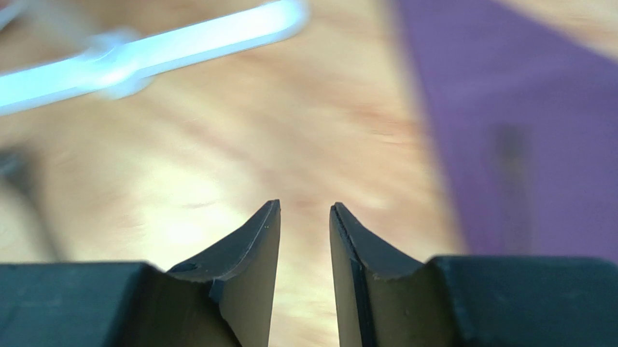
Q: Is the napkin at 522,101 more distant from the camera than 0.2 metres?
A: yes
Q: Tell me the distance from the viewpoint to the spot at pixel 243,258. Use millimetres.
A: 81 millimetres
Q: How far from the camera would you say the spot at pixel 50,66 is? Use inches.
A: 11.8 inches
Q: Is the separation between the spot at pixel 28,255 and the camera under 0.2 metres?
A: no
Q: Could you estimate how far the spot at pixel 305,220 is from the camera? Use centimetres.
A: 30.6 centimetres
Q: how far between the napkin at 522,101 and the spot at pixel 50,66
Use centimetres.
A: 47.5 centimetres
